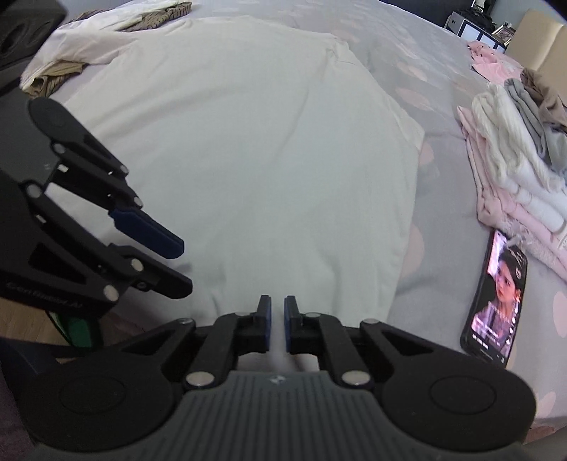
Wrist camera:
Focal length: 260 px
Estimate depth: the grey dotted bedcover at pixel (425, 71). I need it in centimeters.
44.2

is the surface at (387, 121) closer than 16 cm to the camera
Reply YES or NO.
NO.

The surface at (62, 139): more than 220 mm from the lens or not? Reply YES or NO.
NO.

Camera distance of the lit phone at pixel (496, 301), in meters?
0.198

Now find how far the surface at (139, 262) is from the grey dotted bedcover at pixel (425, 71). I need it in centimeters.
64.2

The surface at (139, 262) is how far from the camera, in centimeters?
12.5

